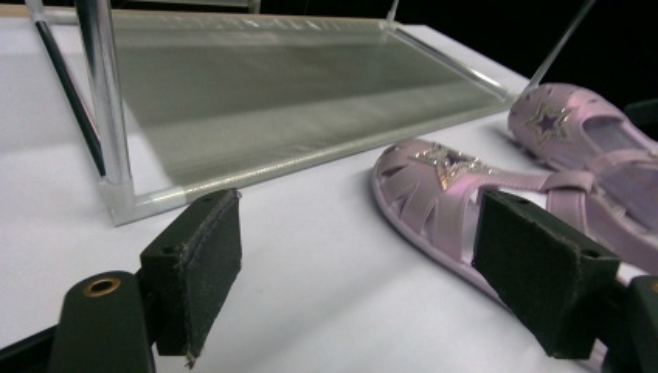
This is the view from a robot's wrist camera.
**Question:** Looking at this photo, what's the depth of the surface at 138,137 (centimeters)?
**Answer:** about 22.0 centimeters

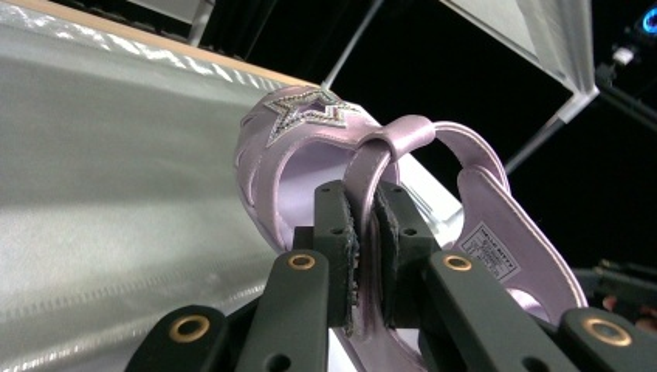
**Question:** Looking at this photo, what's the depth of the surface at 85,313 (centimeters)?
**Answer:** about 12.6 centimeters

